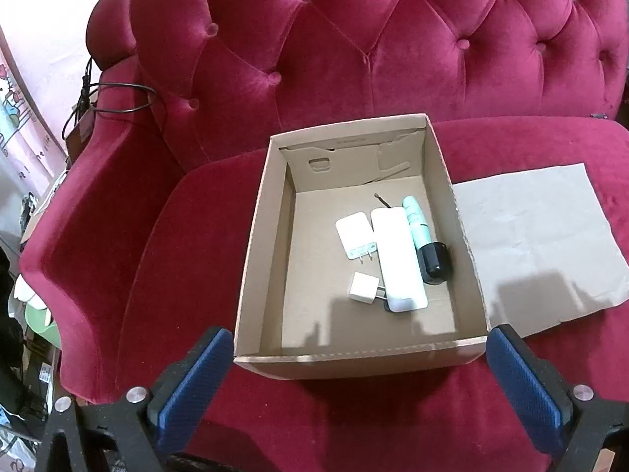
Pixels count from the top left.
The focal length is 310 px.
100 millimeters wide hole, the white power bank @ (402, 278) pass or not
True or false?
true
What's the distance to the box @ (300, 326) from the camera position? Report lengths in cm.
36.4 centimeters from the camera.
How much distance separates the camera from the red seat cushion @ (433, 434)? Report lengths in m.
The camera is 0.270 meters from the red seat cushion @ (433, 434).
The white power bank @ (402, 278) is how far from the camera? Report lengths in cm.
It's roughly 35.6 centimeters from the lens.
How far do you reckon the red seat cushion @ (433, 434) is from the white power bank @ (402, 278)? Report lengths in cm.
It comes to 18.3 centimeters.
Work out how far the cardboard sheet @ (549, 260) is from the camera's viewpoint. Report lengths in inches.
Its depth is about 14.1 inches.
